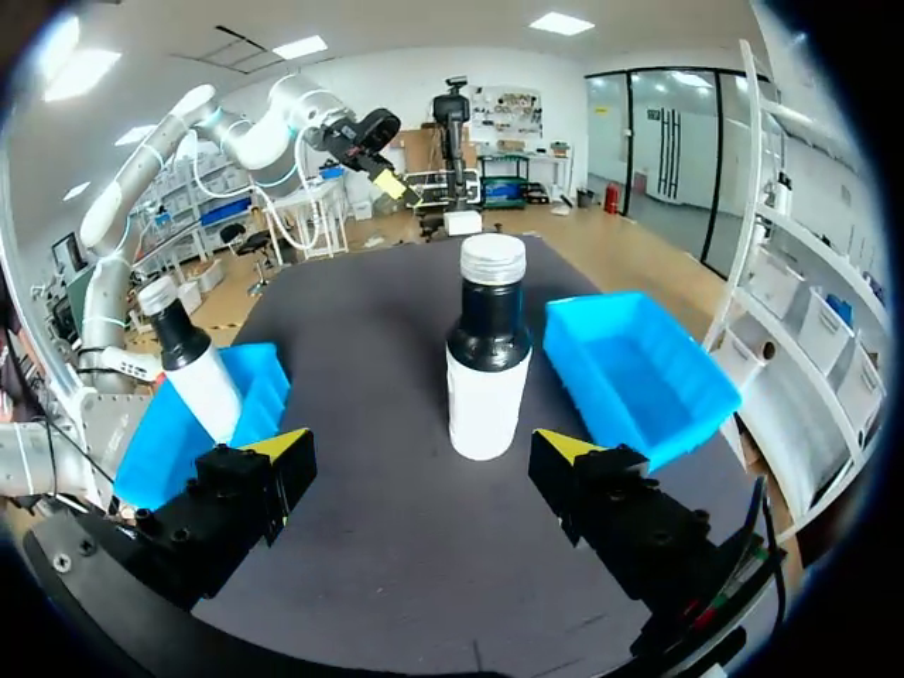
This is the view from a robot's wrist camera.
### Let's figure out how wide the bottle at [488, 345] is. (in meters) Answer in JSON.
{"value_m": 0.059}

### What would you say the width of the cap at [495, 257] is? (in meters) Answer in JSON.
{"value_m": 0.039}

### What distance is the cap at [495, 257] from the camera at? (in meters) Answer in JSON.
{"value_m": 0.163}

